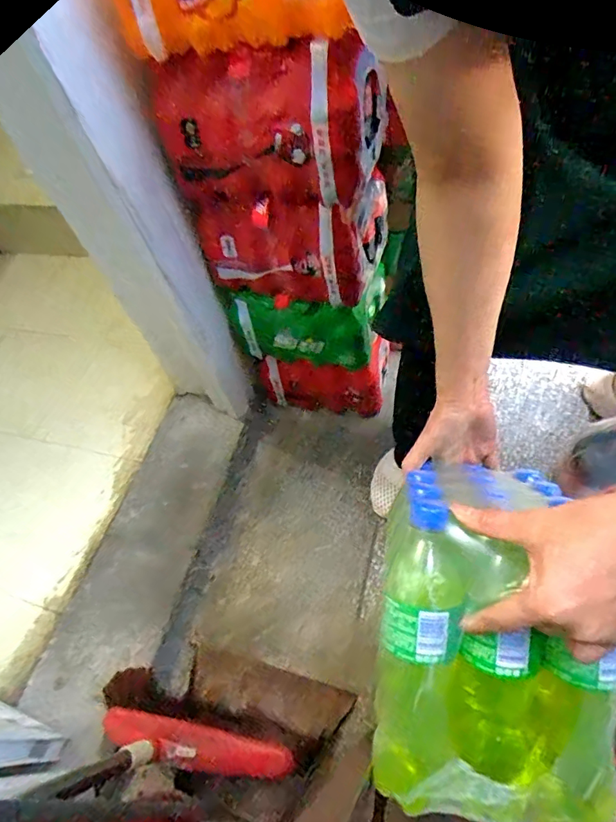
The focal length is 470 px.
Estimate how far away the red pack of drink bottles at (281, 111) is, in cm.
56.6
